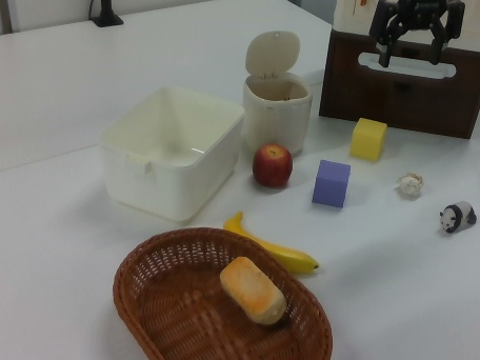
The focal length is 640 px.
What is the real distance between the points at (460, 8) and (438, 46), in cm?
6.8
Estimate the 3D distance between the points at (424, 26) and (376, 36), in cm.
8.0
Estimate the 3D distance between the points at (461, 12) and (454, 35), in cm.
3.8
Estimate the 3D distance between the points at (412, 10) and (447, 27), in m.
0.096
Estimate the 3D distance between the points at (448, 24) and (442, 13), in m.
0.045
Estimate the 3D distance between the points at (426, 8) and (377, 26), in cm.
7.8
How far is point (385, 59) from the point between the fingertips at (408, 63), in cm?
5.0
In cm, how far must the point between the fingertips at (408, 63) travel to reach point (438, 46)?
5.3
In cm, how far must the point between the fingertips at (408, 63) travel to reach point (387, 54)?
5.4
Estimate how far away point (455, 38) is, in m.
1.020
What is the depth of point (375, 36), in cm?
97.9
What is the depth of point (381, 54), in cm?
100.0
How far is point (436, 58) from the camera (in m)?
1.032
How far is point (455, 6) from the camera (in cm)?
99.7
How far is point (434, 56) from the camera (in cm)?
103.8
